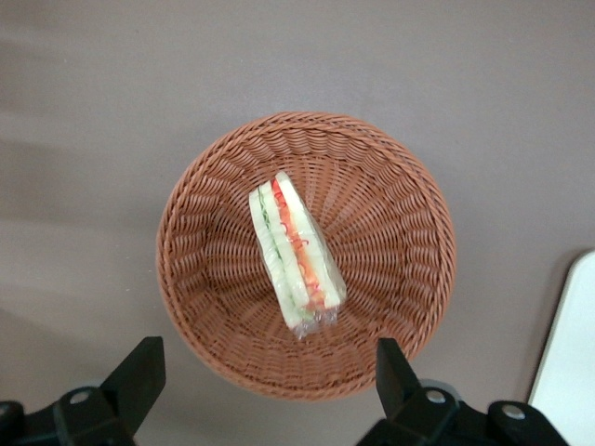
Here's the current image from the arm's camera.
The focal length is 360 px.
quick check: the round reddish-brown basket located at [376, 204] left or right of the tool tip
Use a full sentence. Relative to the gripper, the round reddish-brown basket located at [376, 204] is on the right.
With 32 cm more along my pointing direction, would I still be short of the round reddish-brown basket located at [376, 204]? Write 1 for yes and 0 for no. 0
